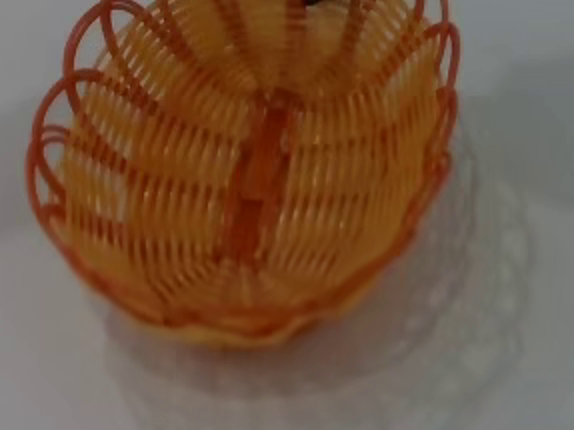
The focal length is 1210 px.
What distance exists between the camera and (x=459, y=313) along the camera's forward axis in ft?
1.16

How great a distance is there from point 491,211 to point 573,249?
3.0 centimetres

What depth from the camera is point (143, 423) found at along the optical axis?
32.3 centimetres

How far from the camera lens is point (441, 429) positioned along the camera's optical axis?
0.32 m

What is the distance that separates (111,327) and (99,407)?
0.03 metres

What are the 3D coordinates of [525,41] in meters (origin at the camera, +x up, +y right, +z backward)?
(0.069, 0.094, -0.476)

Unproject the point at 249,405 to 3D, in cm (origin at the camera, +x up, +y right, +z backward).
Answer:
(-5.1, -1.0, -32.7)

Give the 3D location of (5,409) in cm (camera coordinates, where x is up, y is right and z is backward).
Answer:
(-5.2, -7.6, -32.8)

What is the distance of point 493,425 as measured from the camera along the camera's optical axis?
319 millimetres

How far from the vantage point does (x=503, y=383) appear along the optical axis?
33.0cm

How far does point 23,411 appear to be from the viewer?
12.88 inches

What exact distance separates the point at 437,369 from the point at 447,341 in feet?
0.04

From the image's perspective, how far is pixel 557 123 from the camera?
0.43 meters

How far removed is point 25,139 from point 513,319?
18.7 centimetres

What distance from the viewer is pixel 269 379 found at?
0.34m

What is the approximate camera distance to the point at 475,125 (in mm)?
430
